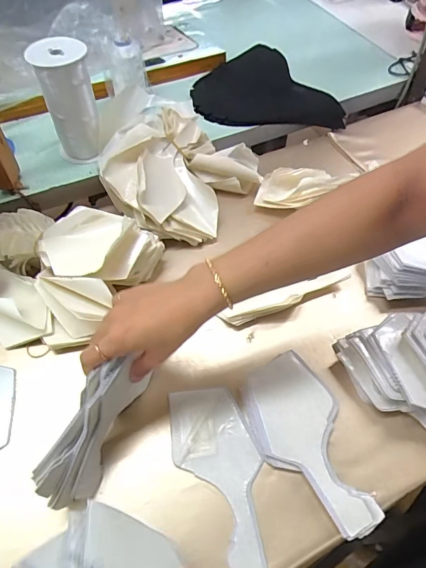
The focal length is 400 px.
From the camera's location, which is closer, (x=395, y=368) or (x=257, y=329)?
(x=395, y=368)

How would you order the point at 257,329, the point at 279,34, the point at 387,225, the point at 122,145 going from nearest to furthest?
the point at 387,225
the point at 257,329
the point at 122,145
the point at 279,34

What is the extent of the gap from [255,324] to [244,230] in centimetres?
16.3

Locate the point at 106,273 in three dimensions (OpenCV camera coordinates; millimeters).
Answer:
(-126, -13, 469)

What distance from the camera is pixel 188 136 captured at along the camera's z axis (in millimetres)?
613

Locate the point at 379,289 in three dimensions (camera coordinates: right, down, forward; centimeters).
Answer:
(22.2, 0.8, 53.3)

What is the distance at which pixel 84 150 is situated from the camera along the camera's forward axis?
62.2 centimetres

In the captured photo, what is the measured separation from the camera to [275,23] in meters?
0.93

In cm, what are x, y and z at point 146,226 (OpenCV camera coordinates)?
(-9.3, -8.0, 55.6)

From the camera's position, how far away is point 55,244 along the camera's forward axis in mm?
491

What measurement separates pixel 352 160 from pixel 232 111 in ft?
0.74

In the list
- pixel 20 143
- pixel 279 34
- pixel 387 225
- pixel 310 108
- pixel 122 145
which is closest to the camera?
pixel 387 225

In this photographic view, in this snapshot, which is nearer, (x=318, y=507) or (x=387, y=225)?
(x=387, y=225)

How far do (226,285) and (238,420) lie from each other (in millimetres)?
176

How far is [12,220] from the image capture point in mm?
523

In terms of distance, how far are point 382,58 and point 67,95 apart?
65.8 centimetres

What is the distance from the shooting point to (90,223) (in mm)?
489

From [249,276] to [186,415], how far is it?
0.19 meters

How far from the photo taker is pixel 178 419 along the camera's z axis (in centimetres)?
44.5

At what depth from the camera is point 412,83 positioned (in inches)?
30.36

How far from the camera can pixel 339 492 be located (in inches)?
15.72

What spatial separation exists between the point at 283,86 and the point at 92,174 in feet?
1.31

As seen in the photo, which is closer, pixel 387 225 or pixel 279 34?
pixel 387 225
